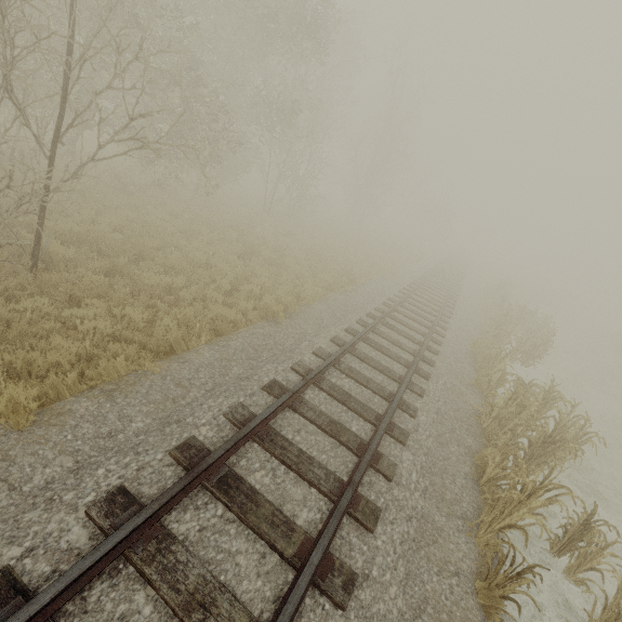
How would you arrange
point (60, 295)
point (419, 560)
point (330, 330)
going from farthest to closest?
point (330, 330), point (60, 295), point (419, 560)

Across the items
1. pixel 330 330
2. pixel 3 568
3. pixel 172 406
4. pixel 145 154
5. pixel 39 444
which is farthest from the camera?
pixel 145 154

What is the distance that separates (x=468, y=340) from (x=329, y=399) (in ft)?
31.1

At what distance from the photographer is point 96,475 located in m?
3.76

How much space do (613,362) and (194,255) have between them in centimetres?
2905

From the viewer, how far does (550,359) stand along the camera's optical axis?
19051 mm

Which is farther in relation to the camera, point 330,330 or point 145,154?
point 145,154

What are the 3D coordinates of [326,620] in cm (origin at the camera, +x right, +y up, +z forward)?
(14, -292, 339)

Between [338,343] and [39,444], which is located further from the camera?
[338,343]

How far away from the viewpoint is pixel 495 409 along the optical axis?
8.23m

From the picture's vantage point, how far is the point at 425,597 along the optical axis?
412 cm

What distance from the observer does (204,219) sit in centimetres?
1377

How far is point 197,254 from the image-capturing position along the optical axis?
10.8 metres

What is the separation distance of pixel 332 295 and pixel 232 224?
6982 mm

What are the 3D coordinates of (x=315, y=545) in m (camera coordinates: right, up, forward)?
(0.05, -2.56, 3.89)

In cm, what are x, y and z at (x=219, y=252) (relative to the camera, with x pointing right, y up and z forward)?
(-324, 208, 1217)

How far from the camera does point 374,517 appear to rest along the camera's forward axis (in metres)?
4.54

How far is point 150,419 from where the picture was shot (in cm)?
478

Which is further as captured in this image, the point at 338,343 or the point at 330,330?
the point at 330,330

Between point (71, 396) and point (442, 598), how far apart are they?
5.37m

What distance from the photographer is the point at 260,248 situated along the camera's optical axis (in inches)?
565

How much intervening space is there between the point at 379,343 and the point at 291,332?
2541 millimetres
